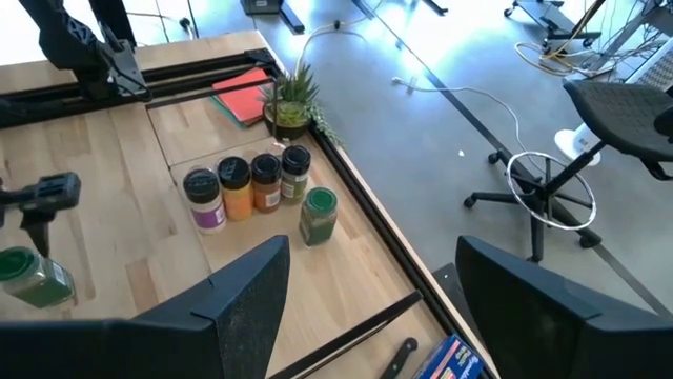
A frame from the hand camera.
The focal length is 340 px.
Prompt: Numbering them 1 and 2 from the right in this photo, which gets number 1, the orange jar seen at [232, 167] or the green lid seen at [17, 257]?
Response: The orange jar

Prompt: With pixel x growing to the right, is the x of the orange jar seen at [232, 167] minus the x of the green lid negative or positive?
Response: Positive

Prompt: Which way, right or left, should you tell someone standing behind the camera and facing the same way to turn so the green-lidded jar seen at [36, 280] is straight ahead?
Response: Left

